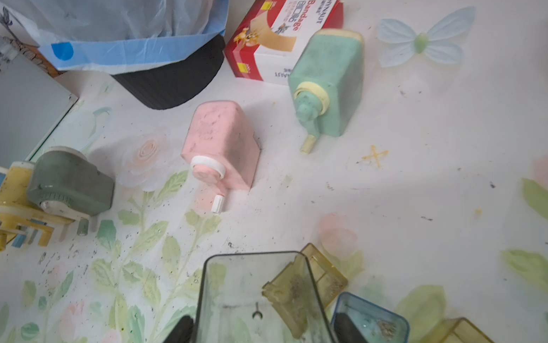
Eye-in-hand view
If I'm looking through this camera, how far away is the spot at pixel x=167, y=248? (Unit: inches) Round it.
roughly 11 inches

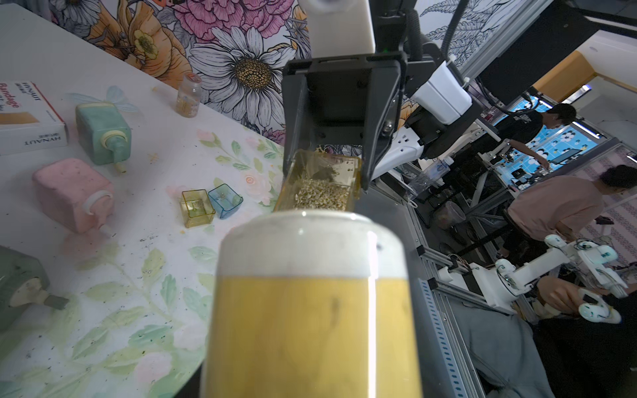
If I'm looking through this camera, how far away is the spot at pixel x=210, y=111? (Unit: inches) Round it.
roughly 25 inches

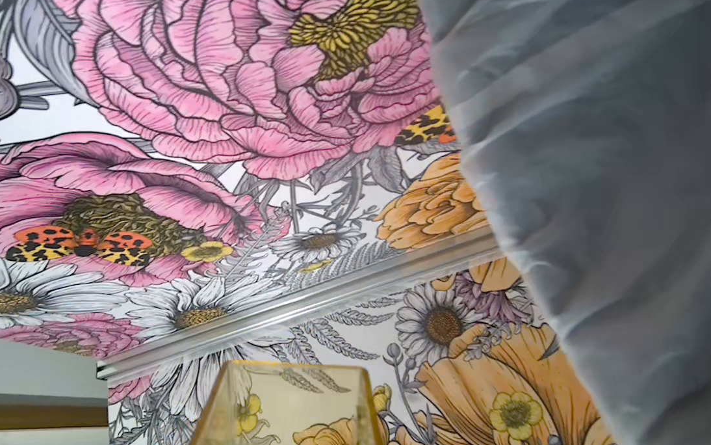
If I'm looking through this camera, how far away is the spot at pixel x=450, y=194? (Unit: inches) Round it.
roughly 22 inches

